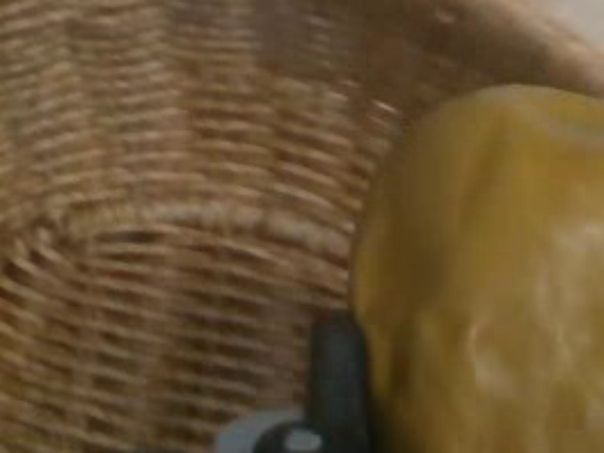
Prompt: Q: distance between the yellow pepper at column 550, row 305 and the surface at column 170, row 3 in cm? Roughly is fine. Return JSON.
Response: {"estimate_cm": 17}

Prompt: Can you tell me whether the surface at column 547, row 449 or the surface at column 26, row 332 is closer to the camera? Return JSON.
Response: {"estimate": "surface at column 547, row 449"}

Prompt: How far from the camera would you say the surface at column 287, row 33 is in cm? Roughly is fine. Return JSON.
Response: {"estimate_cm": 31}

